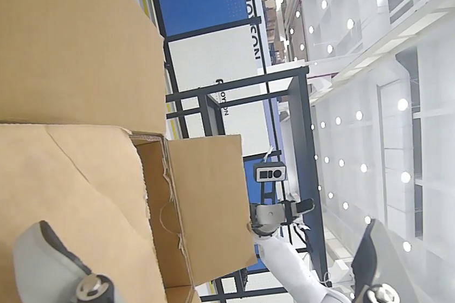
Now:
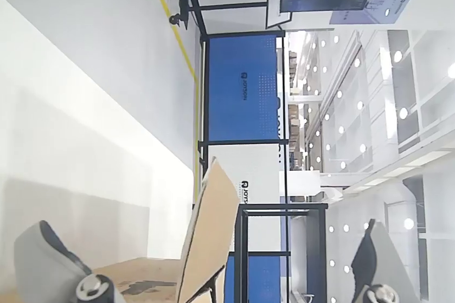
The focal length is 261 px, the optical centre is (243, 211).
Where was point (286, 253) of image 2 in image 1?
[277, 153]
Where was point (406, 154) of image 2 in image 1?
[398, 23]
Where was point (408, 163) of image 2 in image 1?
[401, 34]
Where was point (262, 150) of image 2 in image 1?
[232, 39]
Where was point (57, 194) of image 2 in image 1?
out of view
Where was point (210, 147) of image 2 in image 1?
[171, 44]
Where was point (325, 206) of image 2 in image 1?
[306, 72]
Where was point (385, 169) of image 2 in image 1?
[376, 45]
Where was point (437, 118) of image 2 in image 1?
out of view
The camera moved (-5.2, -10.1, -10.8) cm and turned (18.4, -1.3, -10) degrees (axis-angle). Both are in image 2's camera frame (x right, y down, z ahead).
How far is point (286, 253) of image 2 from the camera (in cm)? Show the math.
In image 1: (277, 153)
Lens distortion: small
Without the rotation = (277, 153) rotated by (-18.4, 1.3, 10) degrees = (285, 245)
Disparity in y = 245 - 253 = -8 px, too small to triangulate
Estimated depth ≈ 311.7 cm
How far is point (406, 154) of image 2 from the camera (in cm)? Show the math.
In image 1: (398, 23)
Lens distortion: too large to triangulate
Estimated depth ≈ 437.1 cm
